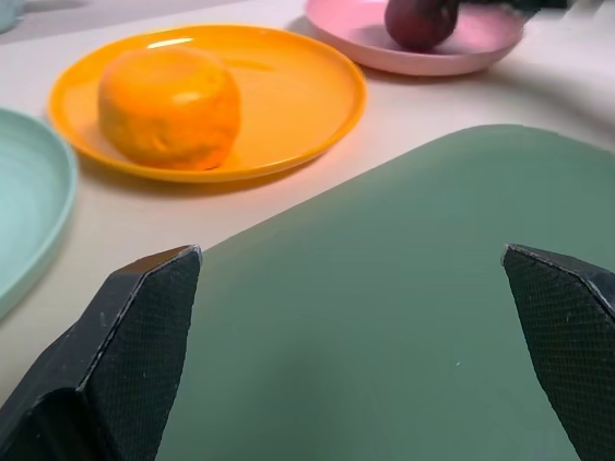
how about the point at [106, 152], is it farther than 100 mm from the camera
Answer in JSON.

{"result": true}

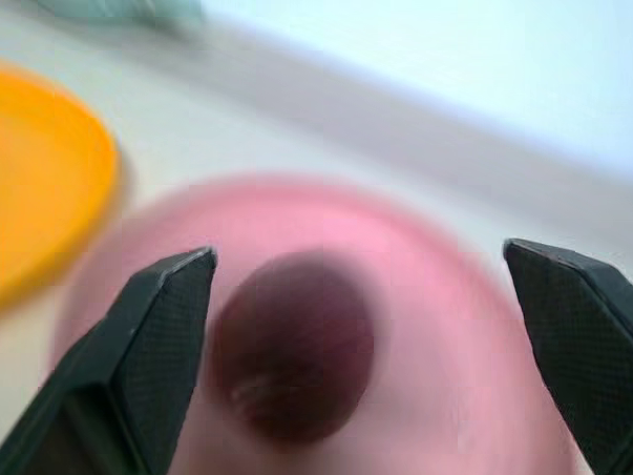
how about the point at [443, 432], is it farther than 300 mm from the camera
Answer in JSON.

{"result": false}

